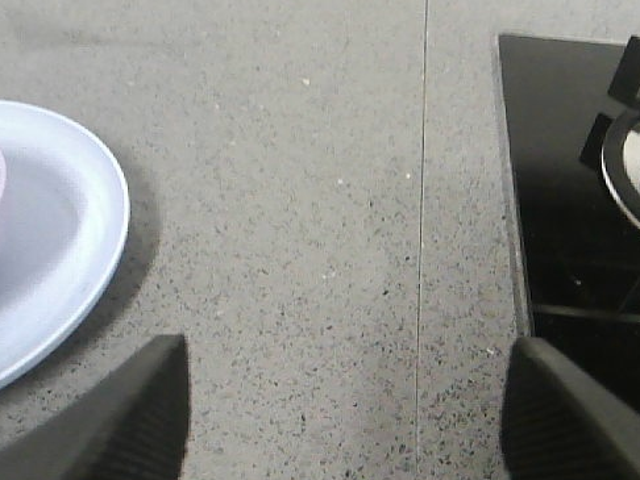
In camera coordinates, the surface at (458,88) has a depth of 500 mm.
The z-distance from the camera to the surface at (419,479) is 297 mm.
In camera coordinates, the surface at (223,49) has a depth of 531 mm.
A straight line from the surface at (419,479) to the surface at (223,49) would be 373 mm long.
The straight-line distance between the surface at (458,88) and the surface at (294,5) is 178 mm.
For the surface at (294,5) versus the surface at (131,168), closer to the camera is the surface at (131,168).
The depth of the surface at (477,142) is 457 mm.
